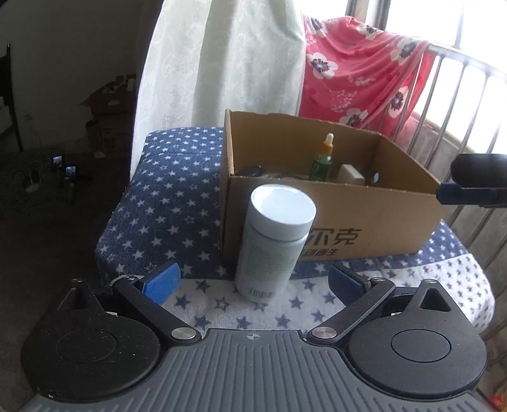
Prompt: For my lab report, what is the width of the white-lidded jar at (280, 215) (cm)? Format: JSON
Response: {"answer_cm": 4.4}

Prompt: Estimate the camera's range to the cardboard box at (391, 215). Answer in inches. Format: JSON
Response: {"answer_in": 8.8}

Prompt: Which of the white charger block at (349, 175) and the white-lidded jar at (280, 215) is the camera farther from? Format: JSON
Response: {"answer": "white charger block"}

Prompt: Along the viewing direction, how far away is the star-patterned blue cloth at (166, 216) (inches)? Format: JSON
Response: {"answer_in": 10.9}

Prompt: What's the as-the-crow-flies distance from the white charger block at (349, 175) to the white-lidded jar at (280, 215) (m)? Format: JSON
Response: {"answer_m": 0.253}

